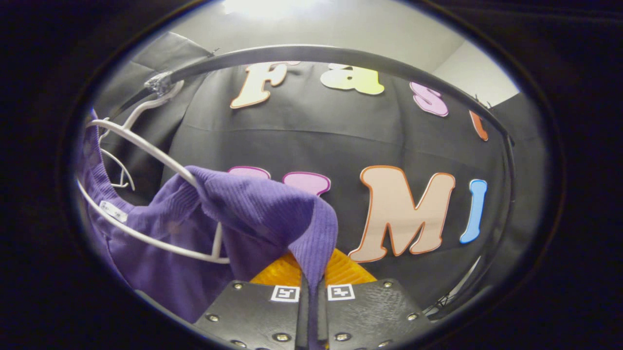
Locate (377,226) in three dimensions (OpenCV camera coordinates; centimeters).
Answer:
(17.4, 14.6, 37.5)

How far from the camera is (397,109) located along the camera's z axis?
43.8 centimetres

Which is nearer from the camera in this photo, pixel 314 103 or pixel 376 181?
pixel 376 181

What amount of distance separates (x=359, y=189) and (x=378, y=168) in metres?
0.081

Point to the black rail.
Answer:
(340, 56)

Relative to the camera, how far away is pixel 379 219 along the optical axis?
0.375m

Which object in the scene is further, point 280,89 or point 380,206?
point 280,89

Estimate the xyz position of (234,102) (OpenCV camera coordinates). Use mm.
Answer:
(-313, -344, 491)

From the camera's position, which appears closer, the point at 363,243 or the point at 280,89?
the point at 363,243

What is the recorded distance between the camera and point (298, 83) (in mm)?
481

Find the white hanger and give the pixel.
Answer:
(145,151)

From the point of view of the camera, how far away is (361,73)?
1.563ft

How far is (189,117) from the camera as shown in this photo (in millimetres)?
457

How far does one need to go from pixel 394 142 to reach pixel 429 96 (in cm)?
40.8

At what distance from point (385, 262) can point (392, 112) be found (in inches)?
21.77

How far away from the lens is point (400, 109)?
43.8cm

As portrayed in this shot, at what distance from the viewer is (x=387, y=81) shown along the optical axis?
0.466 metres

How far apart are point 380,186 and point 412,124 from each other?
29.1cm

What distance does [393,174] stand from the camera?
1.251 feet
